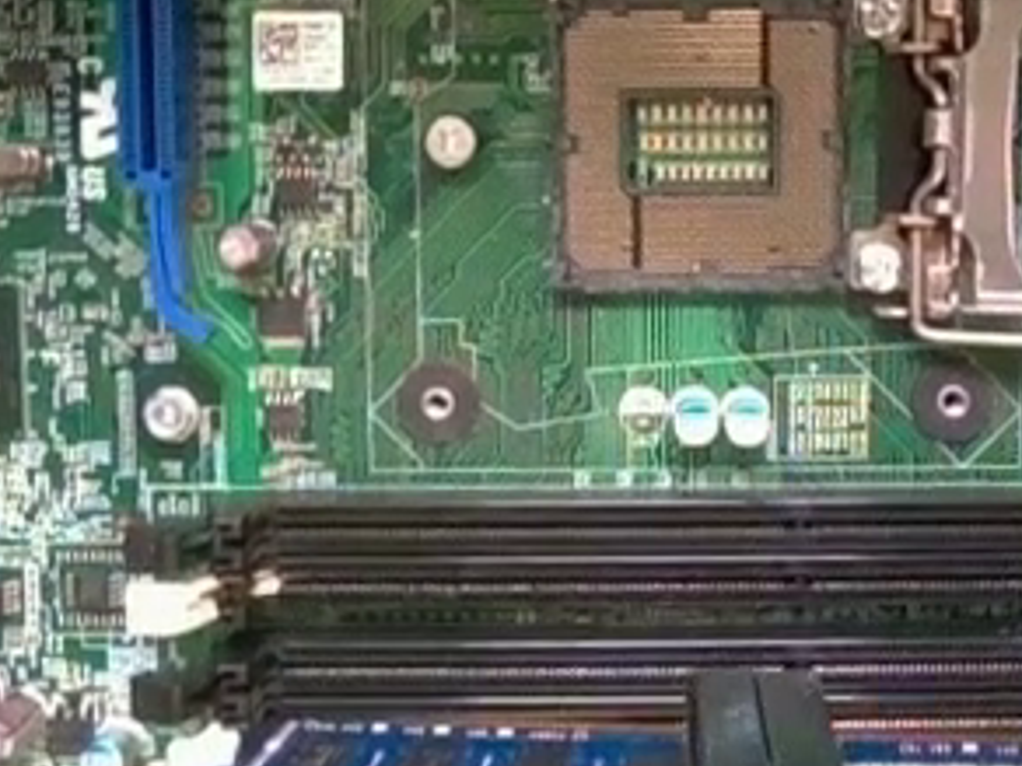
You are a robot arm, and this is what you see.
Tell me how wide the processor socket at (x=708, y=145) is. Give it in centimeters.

Maybe 4.0 centimeters.

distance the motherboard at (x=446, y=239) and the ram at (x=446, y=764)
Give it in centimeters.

Approximately 7.3 centimeters.

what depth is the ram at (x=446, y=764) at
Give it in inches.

Close to 7.3 inches.

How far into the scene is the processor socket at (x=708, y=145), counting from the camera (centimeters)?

I'd estimate 20.0 centimeters.

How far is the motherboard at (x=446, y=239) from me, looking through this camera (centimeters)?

It's about 20.2 centimeters away.

